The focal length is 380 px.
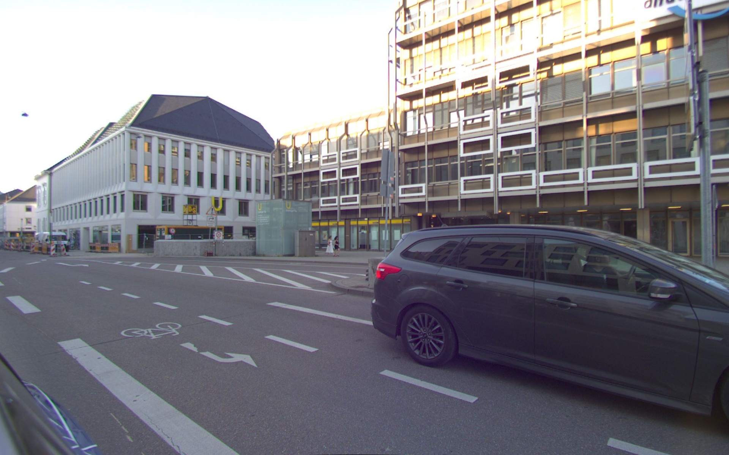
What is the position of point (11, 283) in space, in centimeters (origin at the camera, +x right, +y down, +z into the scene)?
(-1103, 176, 1202)

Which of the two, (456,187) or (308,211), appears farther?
(308,211)

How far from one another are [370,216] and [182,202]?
24128 millimetres

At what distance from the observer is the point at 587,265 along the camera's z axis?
12.7 feet

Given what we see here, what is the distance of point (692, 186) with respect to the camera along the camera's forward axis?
19316mm

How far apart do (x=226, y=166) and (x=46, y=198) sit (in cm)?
4227

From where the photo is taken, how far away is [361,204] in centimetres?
3527

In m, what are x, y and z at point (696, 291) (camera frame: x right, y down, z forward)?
(2.35, 0.44, 2.64)

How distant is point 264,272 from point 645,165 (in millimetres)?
20355

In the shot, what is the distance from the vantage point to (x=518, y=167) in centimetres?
2754

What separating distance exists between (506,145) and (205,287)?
21.5 m

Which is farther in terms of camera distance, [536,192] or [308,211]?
[308,211]

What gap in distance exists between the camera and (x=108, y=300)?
326 inches

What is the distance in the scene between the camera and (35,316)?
6712mm

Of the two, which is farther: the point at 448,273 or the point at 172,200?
the point at 172,200

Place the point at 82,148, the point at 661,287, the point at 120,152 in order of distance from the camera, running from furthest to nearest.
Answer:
the point at 82,148
the point at 120,152
the point at 661,287

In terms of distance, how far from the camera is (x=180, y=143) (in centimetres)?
4481

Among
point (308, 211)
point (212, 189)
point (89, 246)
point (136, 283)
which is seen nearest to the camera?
point (136, 283)

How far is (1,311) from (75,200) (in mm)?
59019

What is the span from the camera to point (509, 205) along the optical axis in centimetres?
2483

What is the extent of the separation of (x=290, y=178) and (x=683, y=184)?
117 feet

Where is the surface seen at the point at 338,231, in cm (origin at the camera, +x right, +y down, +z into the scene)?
(-199, 48, 3777)

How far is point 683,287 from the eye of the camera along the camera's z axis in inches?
103
